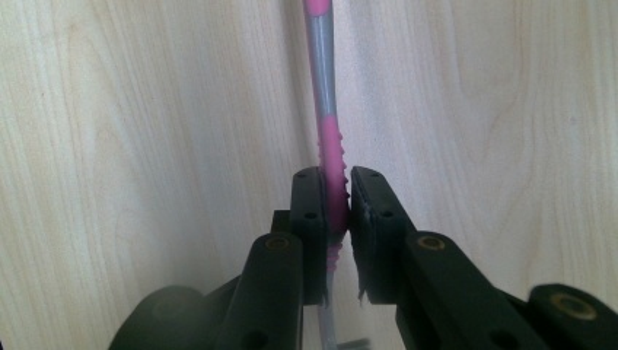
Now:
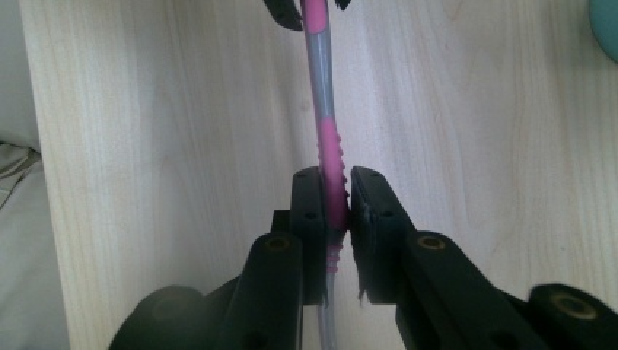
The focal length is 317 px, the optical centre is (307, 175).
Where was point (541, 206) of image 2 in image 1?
[549, 68]
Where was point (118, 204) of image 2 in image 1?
[15, 91]
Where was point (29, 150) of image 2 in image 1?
out of view
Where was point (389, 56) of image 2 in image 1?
out of view
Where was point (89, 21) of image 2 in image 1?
out of view
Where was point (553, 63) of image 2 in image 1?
out of view
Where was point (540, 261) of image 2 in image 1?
[546, 136]
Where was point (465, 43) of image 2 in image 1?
out of view
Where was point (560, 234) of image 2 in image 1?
[571, 101]
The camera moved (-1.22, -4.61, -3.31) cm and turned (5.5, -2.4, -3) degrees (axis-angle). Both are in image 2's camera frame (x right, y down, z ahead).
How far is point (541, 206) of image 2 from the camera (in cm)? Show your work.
Same point in image 1: (549, 68)
Lens distortion: small
Without the rotation = (549, 68) rotated by (-5.5, 2.4, 3) degrees = (569, 111)
Disparity in y = 111 - 206 = -95 px
Pixels from centre = 111 - 175 = -64 px
Depth = (focal length * move down - pixels from centre * move ahead) / disparity = (317 * (-4.61) - (-64) * (-3.31)) / (-95) = (-1461.37 - 211.84) / (-95) = -1673.21 / (-95) = 17.6 cm
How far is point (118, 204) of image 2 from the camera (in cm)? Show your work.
Same point in image 1: (15, 91)
Lens distortion: small
Without the rotation = (15, 91) rotated by (-5.5, 2.4, 3) degrees = (48, 111)
Disparity in y = 111 - 204 = -93 px
Pixels from centre = 111 - 175 = -64 px
Depth = (focal length * move down - pixels from centre * move ahead) / disparity = (317 * (-4.61) - (-64) * (-3.31)) / (-93) = (-1461.37 - 211.84) / (-93) = -1673.21 / (-93) = 18.0 cm
